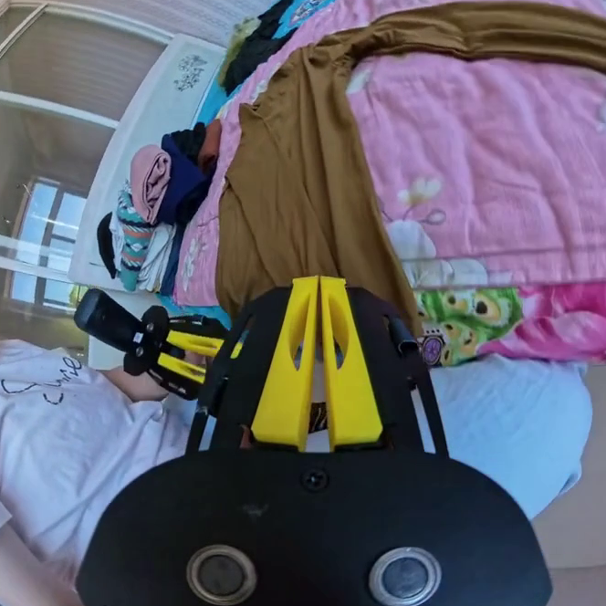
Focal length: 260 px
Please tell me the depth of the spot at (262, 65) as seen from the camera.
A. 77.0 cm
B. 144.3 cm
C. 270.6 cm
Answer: A
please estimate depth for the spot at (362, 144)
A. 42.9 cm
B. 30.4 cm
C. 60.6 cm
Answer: B
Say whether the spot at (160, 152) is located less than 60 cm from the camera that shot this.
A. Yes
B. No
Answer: B
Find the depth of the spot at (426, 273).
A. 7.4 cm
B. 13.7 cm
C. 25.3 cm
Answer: C
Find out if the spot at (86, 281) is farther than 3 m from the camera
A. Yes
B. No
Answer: B
